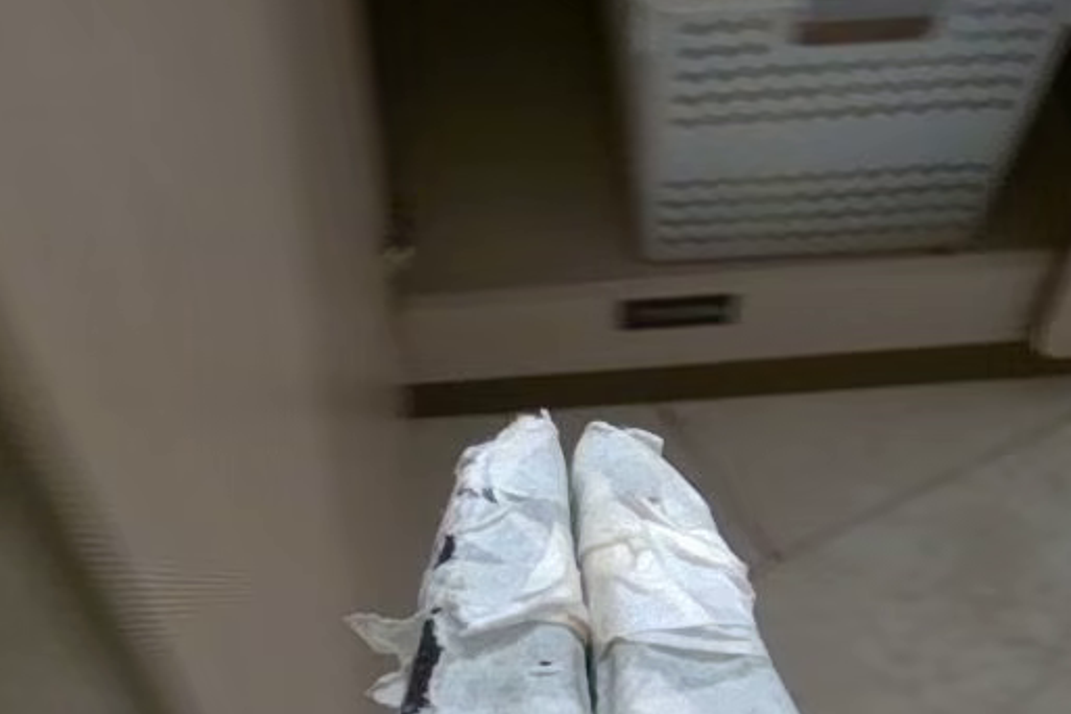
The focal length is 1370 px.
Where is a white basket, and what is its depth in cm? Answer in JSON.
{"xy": [817, 145], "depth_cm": 80.3}
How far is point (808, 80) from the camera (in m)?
0.757
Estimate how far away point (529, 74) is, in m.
0.980
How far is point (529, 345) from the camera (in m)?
0.854
